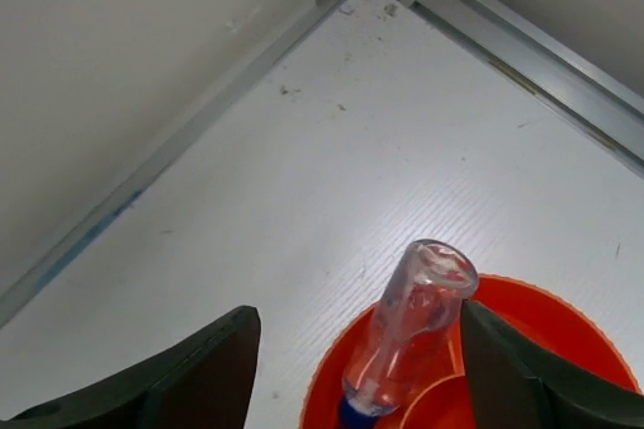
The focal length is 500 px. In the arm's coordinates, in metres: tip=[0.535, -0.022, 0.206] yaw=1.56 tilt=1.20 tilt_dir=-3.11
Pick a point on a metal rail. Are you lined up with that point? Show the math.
Metal rail: pixel (577, 81)
Spot straight below the gripper: (381, 343)
Offset right in the picture: about 0.138 m
Offset up in the picture: about 0.207 m
Picture right, in the arm's axes = (cos(yaw), sin(yaw)) = (cos(1.56), sin(1.56)) = (0.011, 1.000)
Picture up, in the arm's axes = (-sin(yaw), cos(yaw)) = (-1.000, 0.011)
Move = offset right * picture right + offset up * picture up = 0.138 * (0.011, 1.000) + 0.207 * (-1.000, 0.011) = (-0.205, 0.140) m
Goal = tip + move = (0.535, -0.022) + (-0.205, 0.140) = (0.330, 0.118) m
Distance to move = sqrt((-0.205)^2 + 0.140^2) = 0.248 m
Lined up (within 0.02 m)? 0.248 >= 0.02, so no
